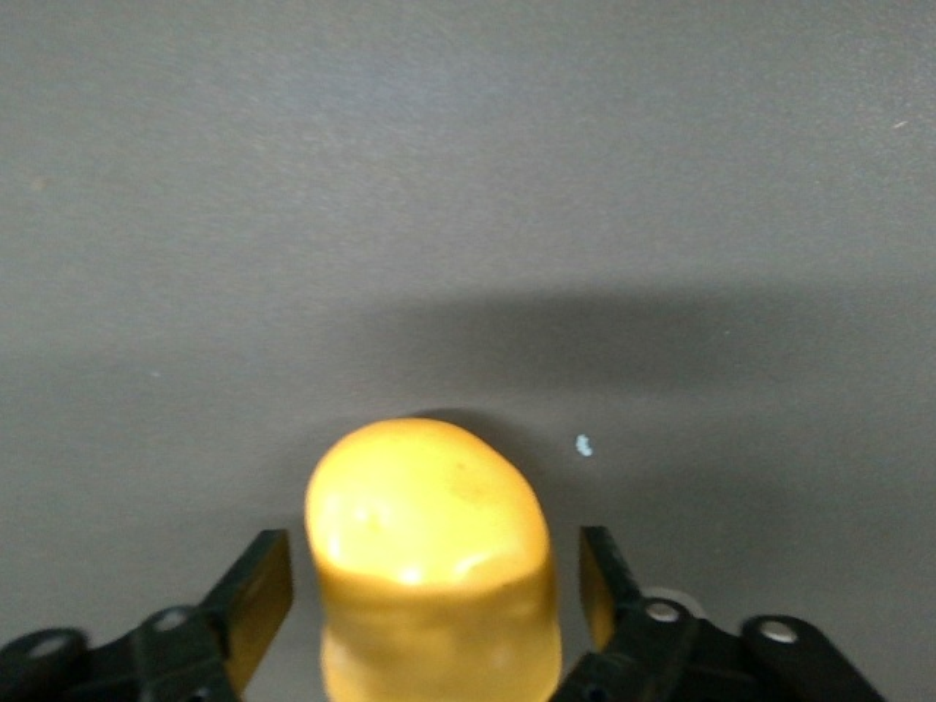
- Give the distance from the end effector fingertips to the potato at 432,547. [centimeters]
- 4.8 cm.
